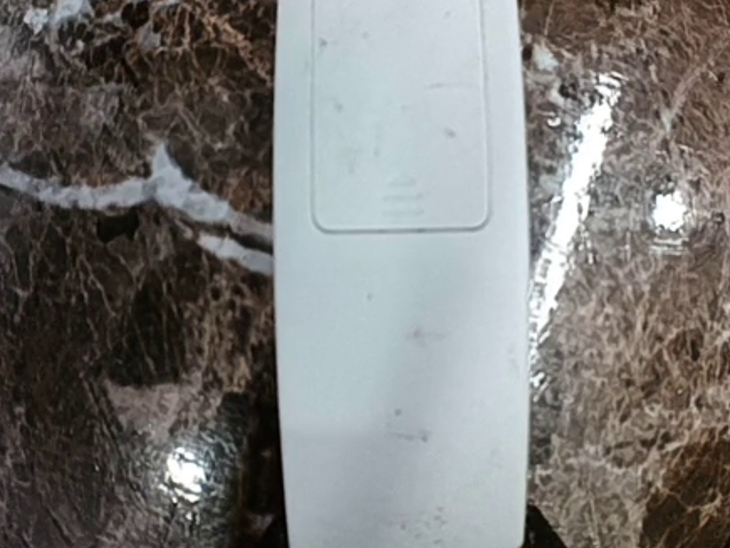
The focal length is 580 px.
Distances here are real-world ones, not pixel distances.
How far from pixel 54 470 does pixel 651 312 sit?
0.119 metres

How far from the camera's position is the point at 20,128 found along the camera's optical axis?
95 mm

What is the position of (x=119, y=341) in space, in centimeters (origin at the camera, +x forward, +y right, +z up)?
(9.8, -4.4, -1.3)

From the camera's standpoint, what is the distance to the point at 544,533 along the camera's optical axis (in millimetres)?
81

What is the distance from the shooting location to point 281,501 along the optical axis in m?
0.100

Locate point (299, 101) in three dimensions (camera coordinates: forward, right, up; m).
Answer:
(0.076, -0.009, 0.023)

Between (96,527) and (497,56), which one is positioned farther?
(96,527)

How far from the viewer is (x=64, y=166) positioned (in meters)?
0.096

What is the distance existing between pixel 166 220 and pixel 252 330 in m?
0.024

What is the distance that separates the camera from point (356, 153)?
75mm

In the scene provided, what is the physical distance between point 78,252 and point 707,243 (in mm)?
119

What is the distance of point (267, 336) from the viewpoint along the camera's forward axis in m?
0.098

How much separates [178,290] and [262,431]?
29 millimetres

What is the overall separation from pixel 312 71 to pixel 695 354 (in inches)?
3.46

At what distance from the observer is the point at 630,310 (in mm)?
99

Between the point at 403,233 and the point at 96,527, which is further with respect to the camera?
the point at 96,527

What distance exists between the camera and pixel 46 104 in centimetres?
9.5

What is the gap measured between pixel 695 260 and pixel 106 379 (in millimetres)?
113

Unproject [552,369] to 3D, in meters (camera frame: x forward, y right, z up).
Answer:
(0.099, 0.034, -0.018)

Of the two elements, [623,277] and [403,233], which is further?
[623,277]

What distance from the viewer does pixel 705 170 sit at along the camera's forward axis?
3.85 inches
